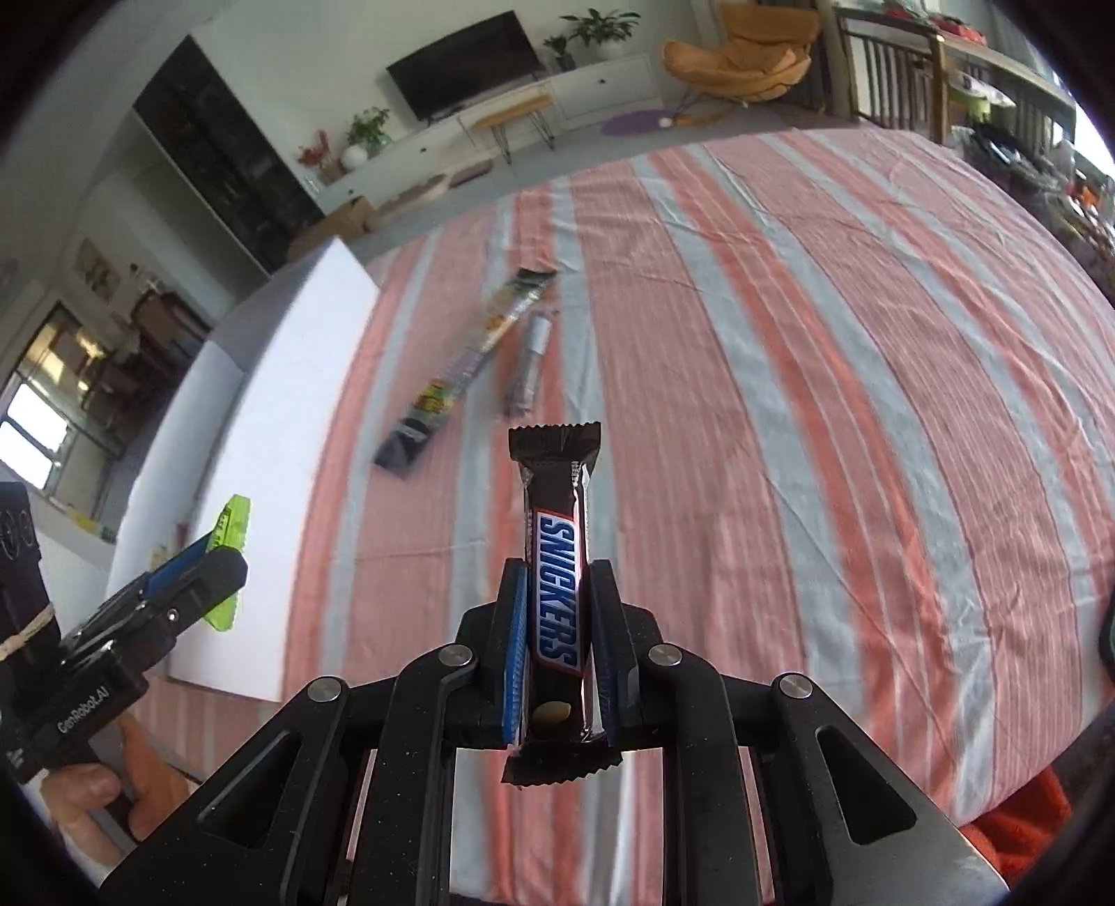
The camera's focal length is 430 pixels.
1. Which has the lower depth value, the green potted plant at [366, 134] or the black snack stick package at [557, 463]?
Closer: the black snack stick package
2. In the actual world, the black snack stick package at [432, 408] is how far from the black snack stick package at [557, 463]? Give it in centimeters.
20.3 centimeters or so.
